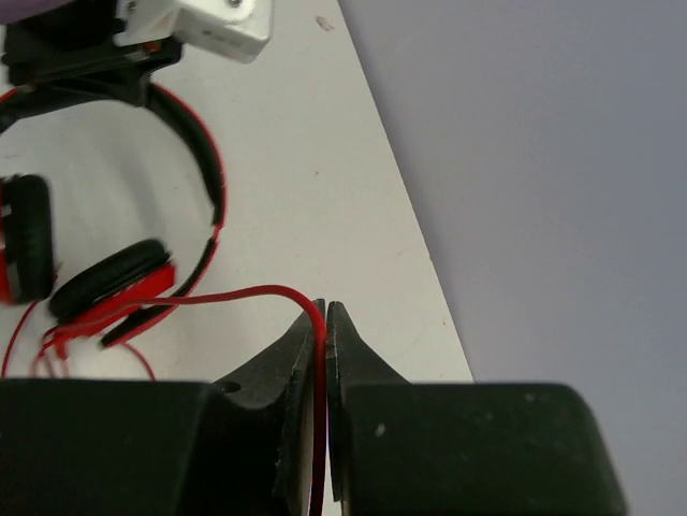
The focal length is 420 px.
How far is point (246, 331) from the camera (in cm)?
46.3
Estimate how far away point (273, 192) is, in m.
0.529
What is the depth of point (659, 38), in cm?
42.1
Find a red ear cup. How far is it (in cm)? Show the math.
Pixel: (27, 263)
Opposite edges: (27, 175), (27, 301)
Apparent span = 301 - 175 = 126 px
Real span ≈ 8.2 cm
Depth = focal length · real span / apparent span = 420 · 8.2 / 126 = 27.3 cm
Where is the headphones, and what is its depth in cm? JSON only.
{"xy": [142, 269], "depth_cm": 30.2}
